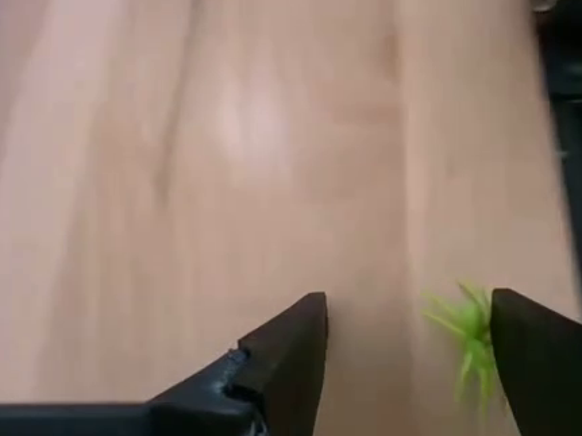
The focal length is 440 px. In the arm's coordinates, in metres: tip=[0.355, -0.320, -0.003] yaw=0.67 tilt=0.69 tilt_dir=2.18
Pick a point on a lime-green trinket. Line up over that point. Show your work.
Lime-green trinket: pixel (466, 340)
Going straight down, the gripper lands at: (399, 317)
Offset right in the picture: about 0.016 m
Offset up in the picture: about -0.006 m
Picture right, in the arm's axes = (cos(yaw), sin(yaw)) = (cos(0.67), sin(0.67)) = (0.784, 0.621)
Picture up, in the arm's axes = (-sin(yaw), cos(yaw)) = (-0.621, 0.784)
Move = offset right * picture right + offset up * picture up = 0.016 * (0.784, 0.621) + (-0.006) * (-0.621, 0.784) = (0.016, 0.005) m
Target = tip + move = (0.355, -0.320) + (0.016, 0.005) = (0.371, -0.315) m
Distance to move = sqrt(0.016^2 + 0.005^2) = 0.017 m
Lined up before the move (within 0.02 m)? 0.017 < 0.02, so yes
